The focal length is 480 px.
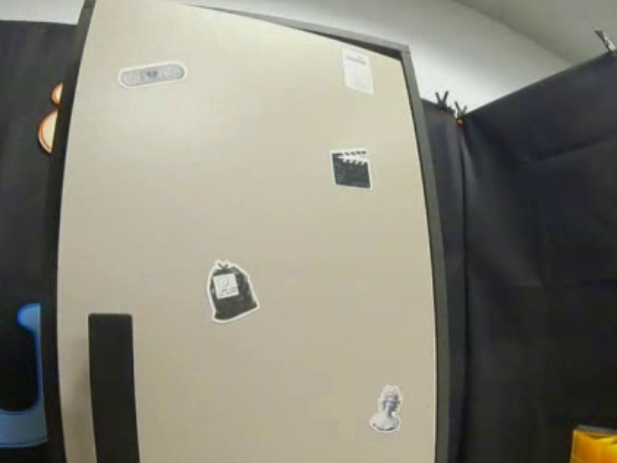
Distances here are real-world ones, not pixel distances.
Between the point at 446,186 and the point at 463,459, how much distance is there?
0.98m

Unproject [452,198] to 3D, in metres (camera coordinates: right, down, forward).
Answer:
(0.458, -0.124, 1.442)

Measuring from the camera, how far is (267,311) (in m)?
0.40

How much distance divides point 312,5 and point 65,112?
1.30m

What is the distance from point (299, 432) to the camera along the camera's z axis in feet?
1.25

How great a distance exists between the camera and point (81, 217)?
0.36 m

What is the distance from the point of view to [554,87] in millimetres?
1336

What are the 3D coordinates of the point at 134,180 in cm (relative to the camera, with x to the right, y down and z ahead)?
(-14.9, -5.2, 38.4)

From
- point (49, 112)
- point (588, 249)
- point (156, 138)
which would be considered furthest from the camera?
point (588, 249)

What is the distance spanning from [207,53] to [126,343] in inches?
13.04

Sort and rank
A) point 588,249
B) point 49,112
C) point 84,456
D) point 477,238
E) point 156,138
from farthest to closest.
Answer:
point 477,238 → point 588,249 → point 49,112 → point 156,138 → point 84,456

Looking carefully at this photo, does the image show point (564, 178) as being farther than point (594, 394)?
Yes

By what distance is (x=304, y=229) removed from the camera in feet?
1.42

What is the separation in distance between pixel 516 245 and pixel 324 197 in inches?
44.47

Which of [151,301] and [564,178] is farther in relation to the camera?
[564,178]

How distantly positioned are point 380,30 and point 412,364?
56.76 inches

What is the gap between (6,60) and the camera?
2.772 ft

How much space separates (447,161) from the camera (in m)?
1.50

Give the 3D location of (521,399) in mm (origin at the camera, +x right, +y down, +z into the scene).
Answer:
(649, 545, 1216)

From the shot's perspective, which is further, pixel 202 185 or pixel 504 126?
pixel 504 126

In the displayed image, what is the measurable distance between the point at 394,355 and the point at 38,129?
0.85 metres

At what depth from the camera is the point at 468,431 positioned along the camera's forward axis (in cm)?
129.0

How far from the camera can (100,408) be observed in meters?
0.30
